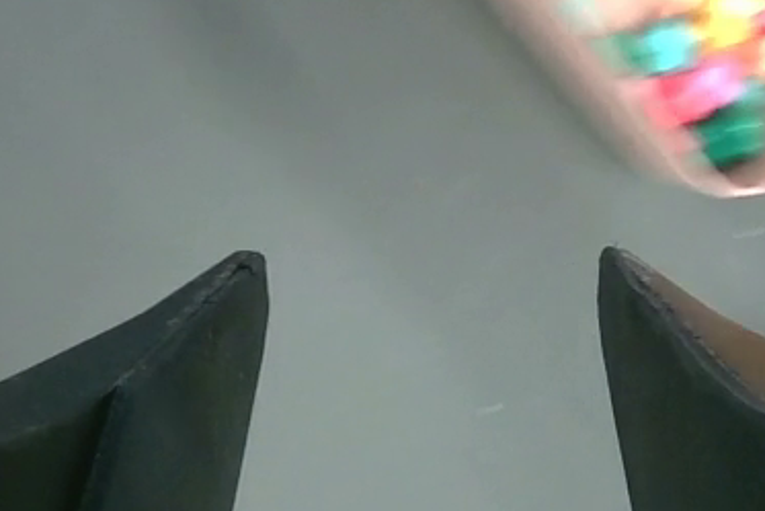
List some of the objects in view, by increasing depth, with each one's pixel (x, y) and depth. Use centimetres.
1. colorful small bead: [661, 48], 32.5 cm
2. colorful small bead: [716, 29], 33.3 cm
3. colorful small bead: [716, 83], 33.6 cm

